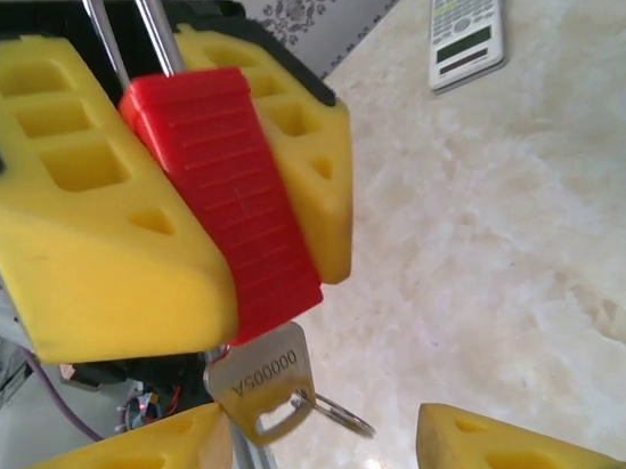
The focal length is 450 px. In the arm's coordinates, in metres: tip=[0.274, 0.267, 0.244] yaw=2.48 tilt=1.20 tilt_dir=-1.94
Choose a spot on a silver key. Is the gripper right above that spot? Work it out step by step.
Silver key: pixel (261, 378)
Going straight down, the gripper lands at: (327, 426)
Error right in the picture: about -0.004 m
Error up in the picture: about 0.006 m
Picture right, in the arm's axes = (cos(yaw), sin(yaw)) = (cos(2.48), sin(2.48)) = (-0.789, 0.614)
Picture up, in the arm's axes = (-sin(yaw), cos(yaw)) = (-0.614, -0.789)
Move = error right * picture right + error up * picture up = -0.004 * (-0.789, 0.614) + 0.006 * (-0.614, -0.789) = (-0.001, -0.007) m
New position = tip + move = (0.274, 0.267) + (-0.001, -0.007) = (0.273, 0.260) m
Distance to move = sqrt((-0.001)^2 + (-0.007)^2) = 0.007 m
Lined up (within 0.02 m)? 0.007 < 0.02, so yes
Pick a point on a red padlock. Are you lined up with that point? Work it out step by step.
Red padlock: pixel (227, 195)
Going straight down, the gripper lands at: (327, 426)
Error right in the picture: about 0.014 m (as if seen from straight overhead; perspective puts the point's pixel left of the landing spot)
Error up in the picture: about 0.022 m
Picture right, in the arm's axes = (cos(yaw), sin(yaw)) = (cos(2.48), sin(2.48)) = (-0.789, 0.614)
Picture up, in the arm's axes = (-sin(yaw), cos(yaw)) = (-0.614, -0.789)
Move = error right * picture right + error up * picture up = 0.014 * (-0.789, 0.614) + 0.022 * (-0.614, -0.789) = (-0.025, -0.009) m
New position = tip + move = (0.274, 0.267) + (-0.025, -0.009) = (0.249, 0.258) m
Distance to move = sqrt((-0.025)^2 + (-0.009)^2) = 0.027 m
Lined up (within 0.02 m)? 0.027 >= 0.02, so no
